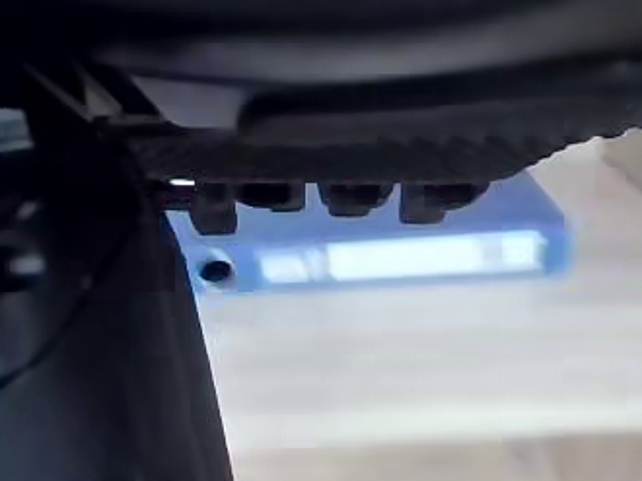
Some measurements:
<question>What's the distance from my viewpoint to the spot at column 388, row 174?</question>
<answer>about 0.082 m</answer>
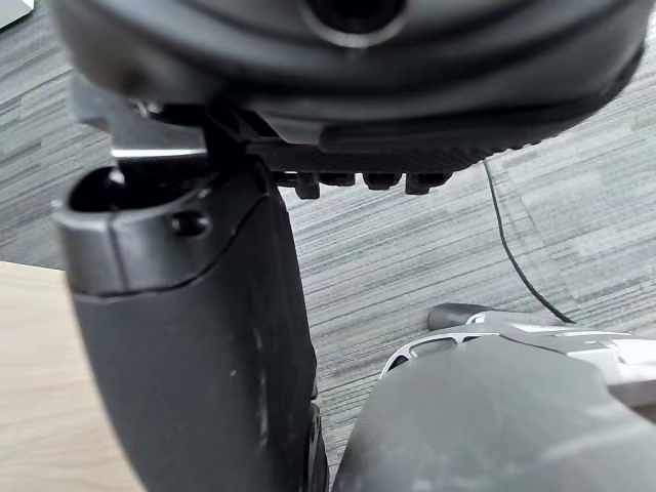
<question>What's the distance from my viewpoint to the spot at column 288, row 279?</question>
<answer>about 0.069 m</answer>
